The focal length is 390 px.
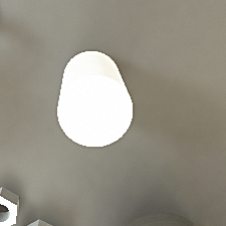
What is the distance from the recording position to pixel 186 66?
274 millimetres

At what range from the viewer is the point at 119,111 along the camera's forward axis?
203mm

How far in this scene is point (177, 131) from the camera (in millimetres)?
289

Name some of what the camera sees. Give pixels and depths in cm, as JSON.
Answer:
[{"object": "cylinder", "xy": [94, 100], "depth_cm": 20.0}]

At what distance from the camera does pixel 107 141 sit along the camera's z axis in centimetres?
20.8
